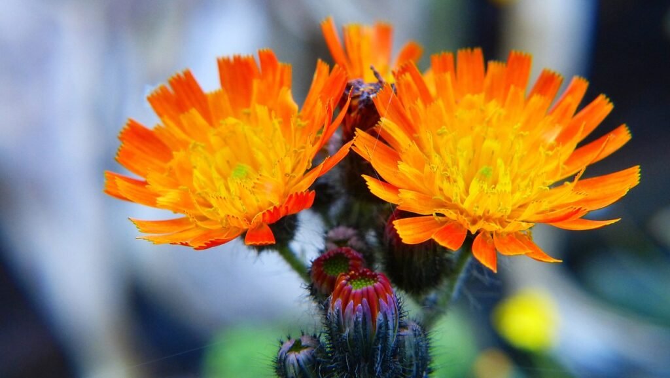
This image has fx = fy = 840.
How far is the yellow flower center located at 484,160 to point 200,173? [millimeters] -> Somewhere around 23 mm.
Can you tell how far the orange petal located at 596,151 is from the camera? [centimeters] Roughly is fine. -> Maybe 6 cm.
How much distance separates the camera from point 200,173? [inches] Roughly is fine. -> 3 in from the camera.
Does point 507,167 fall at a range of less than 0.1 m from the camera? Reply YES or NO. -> YES
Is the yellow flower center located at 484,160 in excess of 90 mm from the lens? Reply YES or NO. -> NO
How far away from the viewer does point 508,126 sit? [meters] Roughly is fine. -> I'd estimate 0.07 m.
